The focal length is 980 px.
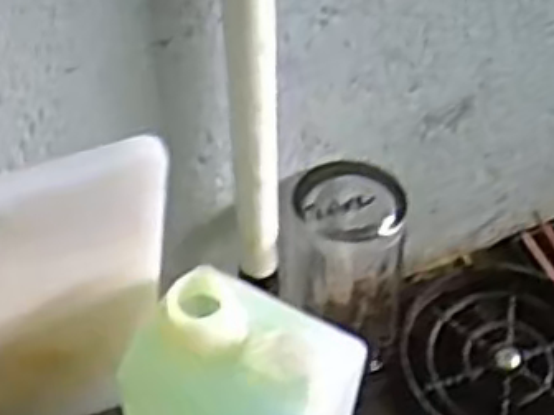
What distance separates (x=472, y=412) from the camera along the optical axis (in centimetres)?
57.5

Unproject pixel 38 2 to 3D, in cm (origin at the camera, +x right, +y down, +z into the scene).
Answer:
(-8.8, -7.6, 37.4)

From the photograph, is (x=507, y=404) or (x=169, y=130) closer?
(x=169, y=130)

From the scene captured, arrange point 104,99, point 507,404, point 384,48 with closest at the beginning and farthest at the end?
point 104,99, point 384,48, point 507,404

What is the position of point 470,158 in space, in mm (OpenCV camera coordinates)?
(116, -29, 589)

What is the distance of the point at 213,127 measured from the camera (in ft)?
1.542

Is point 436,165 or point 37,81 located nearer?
point 37,81

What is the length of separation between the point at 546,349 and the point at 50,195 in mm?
364

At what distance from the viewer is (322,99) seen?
1.609ft

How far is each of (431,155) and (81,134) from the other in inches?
8.72

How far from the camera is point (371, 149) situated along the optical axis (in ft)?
1.756

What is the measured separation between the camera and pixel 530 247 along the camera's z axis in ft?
2.154

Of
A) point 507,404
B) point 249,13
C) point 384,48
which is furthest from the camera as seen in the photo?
point 507,404

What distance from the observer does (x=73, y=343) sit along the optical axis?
459 mm

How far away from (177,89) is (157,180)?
0.095 meters

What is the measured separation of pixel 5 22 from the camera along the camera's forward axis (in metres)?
0.371

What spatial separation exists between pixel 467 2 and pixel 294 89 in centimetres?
9.4

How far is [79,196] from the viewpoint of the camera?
342 mm

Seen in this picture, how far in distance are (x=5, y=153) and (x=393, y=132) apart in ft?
0.698

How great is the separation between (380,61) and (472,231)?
198 millimetres

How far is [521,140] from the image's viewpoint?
59.9 cm

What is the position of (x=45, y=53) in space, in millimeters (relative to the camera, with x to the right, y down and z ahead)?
(-90, -60, 393)

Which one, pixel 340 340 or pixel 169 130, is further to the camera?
pixel 169 130
